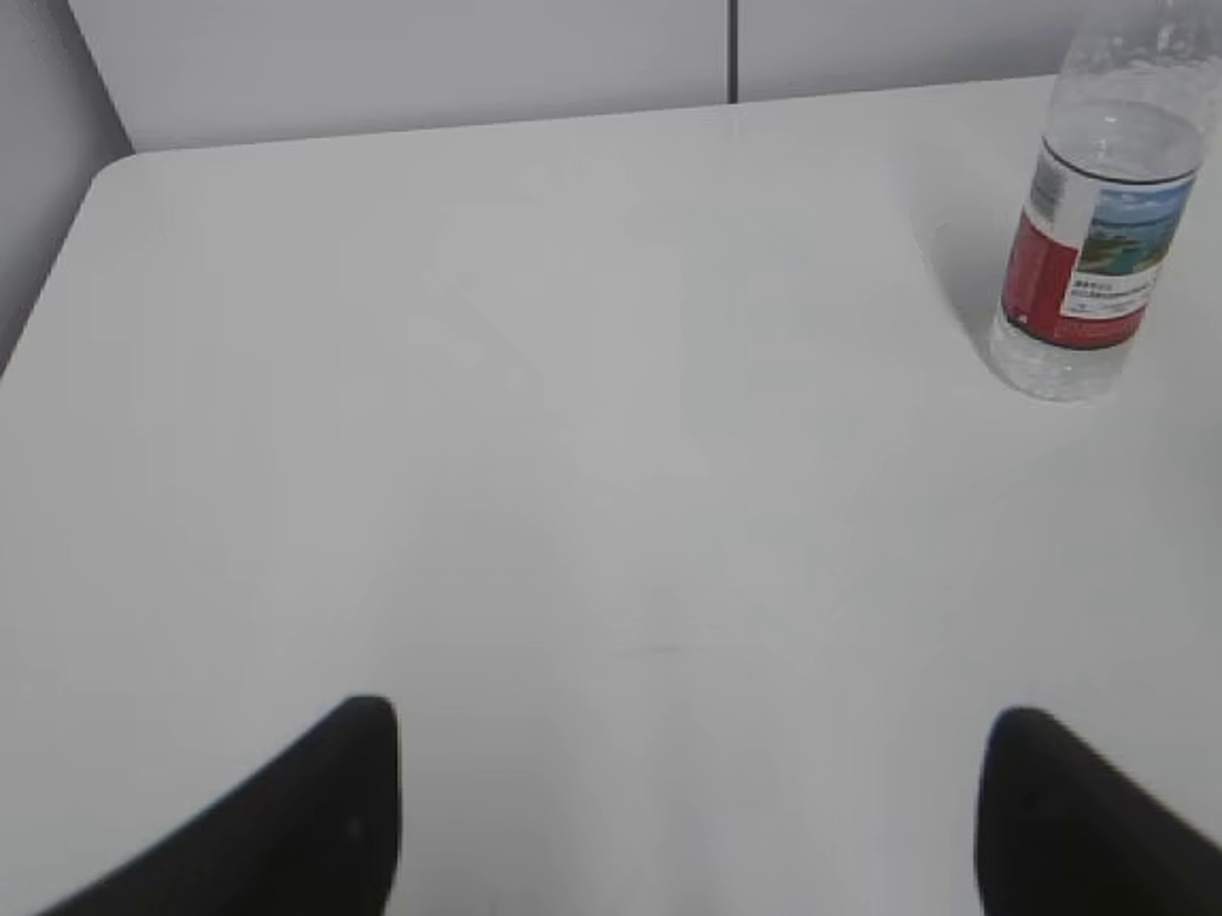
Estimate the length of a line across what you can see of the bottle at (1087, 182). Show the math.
Real span ≈ 6.1 cm
Edge pixels: (1036, 164), (1182, 217)
Apparent span = √((1182 − 1036)² + (217 − 164)²) = 155 px
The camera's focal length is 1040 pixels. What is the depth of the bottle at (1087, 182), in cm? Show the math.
Depth = focal length × real span / apparent span = 1040 × 6.1 / 155 = 40.9 cm
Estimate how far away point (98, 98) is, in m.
0.701
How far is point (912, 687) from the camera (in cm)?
39.1
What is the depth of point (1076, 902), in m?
0.095
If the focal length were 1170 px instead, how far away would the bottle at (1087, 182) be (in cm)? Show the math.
Depth = focal length × real span / apparent span = 1170 × 6.1 / 155 = 46.0 cm
